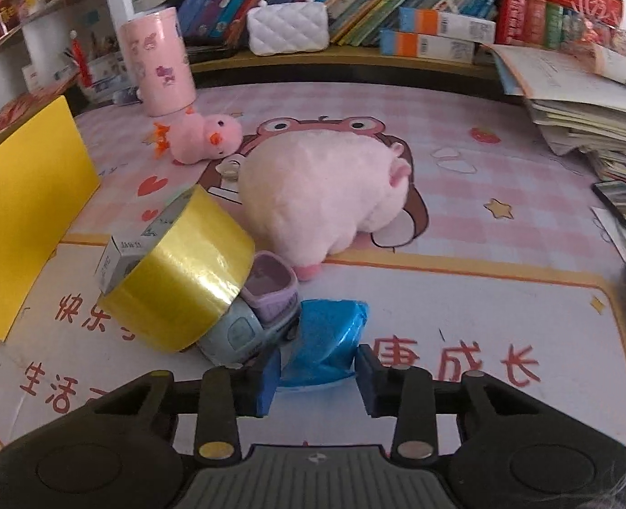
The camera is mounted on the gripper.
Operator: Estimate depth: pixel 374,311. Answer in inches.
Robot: Somewhere near 7.5 inches.
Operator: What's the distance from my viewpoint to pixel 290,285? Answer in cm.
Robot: Roughly 16.1 centimetres.
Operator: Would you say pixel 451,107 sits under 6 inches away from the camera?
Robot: No
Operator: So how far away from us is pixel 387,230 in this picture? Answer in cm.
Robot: 23.6 centimetres.
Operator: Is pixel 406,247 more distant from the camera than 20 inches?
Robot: No
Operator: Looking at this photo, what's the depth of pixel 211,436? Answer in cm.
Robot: 5.9 centimetres or so.
